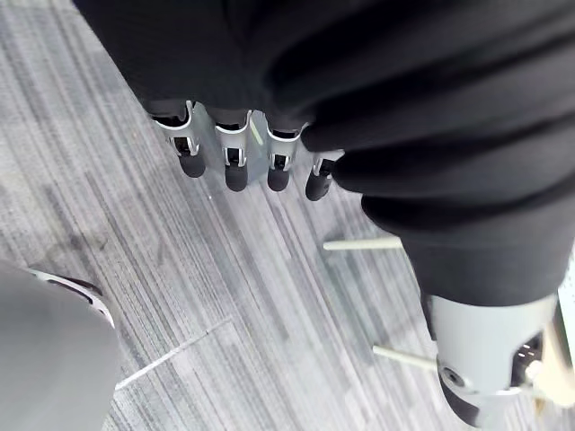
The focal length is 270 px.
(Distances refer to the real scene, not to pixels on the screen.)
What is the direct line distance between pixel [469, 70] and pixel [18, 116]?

27.9in

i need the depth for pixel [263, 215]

27.1in

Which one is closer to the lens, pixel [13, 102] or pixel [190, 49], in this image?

pixel [190, 49]

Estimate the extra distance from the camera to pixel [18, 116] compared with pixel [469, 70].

17.4in

